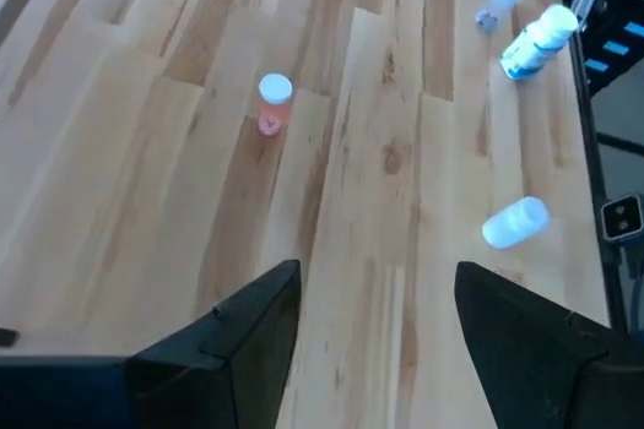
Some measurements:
A speaker who always confuses left and right asks for 'the right one' of the white cap at (275, 87) and the white-capped bottle at (520, 221) in this picture. Which do they actually want, the white cap at (275, 87) or the white-capped bottle at (520, 221)?
Answer:
the white cap
Looking through the camera, which side of the white-capped bottle at (520, 221) does the white cap at (275, 87) not sit on, right or left?
Answer:
right
